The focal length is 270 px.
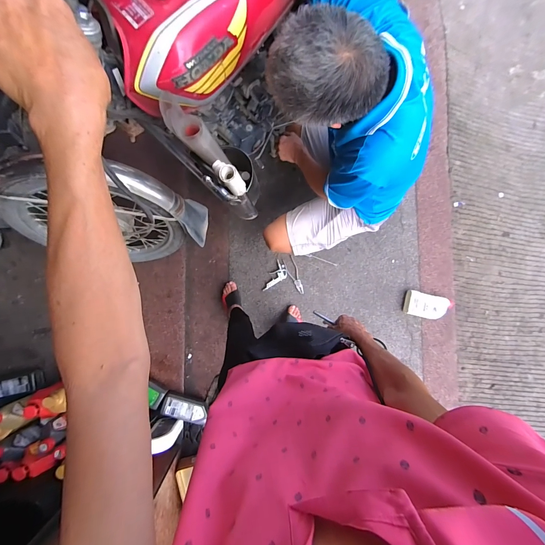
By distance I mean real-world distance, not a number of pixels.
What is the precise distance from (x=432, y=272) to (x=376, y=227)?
0.568 metres

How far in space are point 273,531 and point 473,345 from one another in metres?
1.808

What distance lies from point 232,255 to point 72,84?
114.5 cm

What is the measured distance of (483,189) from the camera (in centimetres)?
154.2

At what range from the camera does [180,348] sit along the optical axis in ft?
4.200

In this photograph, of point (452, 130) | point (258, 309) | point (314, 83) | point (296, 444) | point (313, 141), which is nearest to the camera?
point (296, 444)

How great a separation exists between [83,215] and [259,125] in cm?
89.1

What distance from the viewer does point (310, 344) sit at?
486mm

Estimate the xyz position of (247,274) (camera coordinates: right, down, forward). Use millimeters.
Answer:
(-123, 10, 1348)

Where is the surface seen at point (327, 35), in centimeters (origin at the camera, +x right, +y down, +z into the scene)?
(9.1, -38.5, 44.8)

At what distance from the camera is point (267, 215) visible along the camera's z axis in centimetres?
134.2

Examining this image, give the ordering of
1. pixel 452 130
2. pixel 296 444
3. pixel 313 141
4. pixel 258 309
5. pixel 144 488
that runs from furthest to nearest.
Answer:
pixel 452 130, pixel 258 309, pixel 313 141, pixel 296 444, pixel 144 488

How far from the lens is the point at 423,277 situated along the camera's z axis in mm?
1418

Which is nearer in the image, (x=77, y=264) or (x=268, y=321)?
(x=77, y=264)

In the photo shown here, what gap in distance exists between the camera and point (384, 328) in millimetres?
1365

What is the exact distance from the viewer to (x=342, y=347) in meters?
0.526

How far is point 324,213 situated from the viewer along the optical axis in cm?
104.7

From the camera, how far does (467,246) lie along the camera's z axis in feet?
4.985

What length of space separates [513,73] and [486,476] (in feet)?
7.906

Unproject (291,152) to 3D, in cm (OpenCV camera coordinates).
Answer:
(7.5, -46.4, 106.0)

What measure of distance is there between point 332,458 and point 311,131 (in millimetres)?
1214

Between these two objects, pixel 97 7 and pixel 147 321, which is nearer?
pixel 97 7

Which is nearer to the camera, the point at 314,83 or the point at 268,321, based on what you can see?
the point at 314,83
